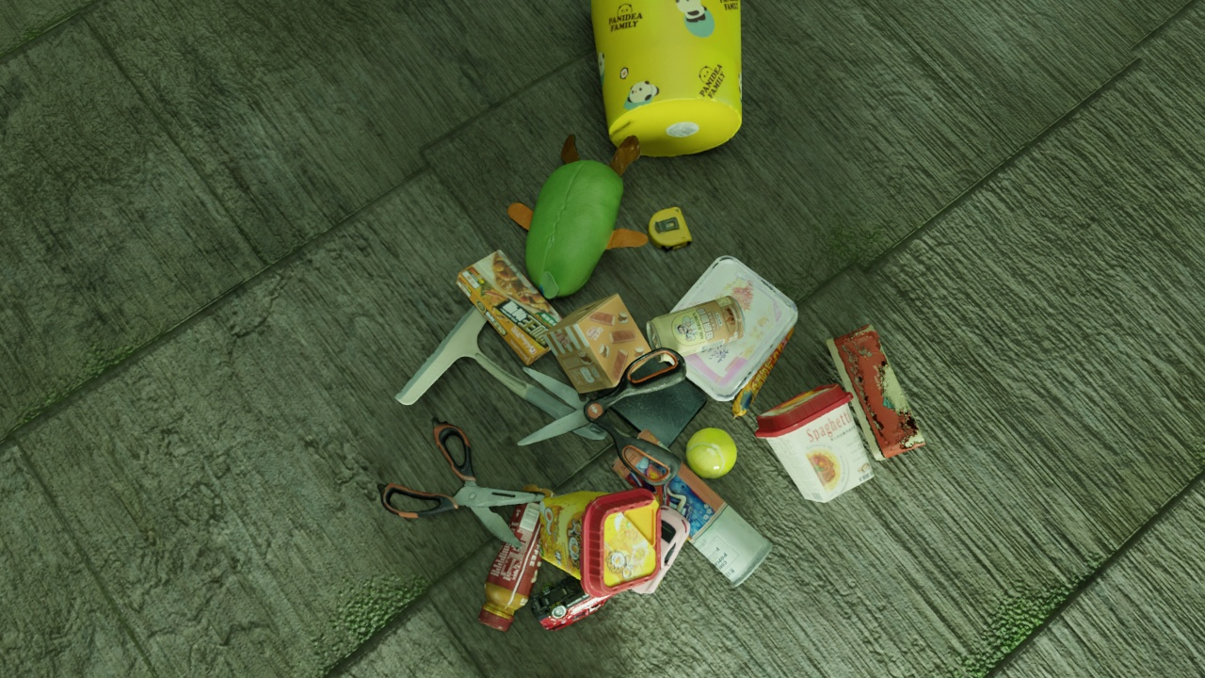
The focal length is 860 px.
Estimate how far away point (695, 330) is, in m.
1.071
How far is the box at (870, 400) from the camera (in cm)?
112.1
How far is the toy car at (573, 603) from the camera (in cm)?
105.9
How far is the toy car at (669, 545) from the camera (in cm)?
106.0
